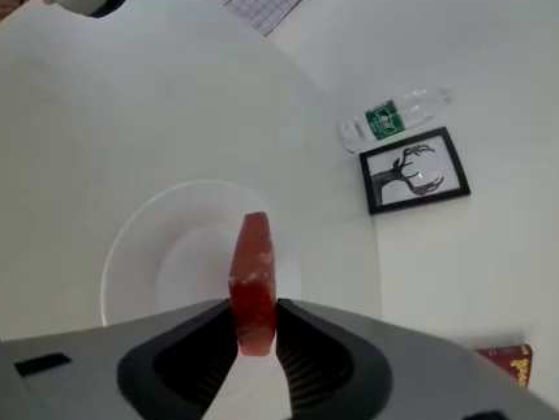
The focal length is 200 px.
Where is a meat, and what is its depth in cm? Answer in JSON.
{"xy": [252, 281], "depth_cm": 9.4}
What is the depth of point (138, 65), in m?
0.128
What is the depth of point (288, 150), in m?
0.237
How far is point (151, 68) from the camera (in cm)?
13.6
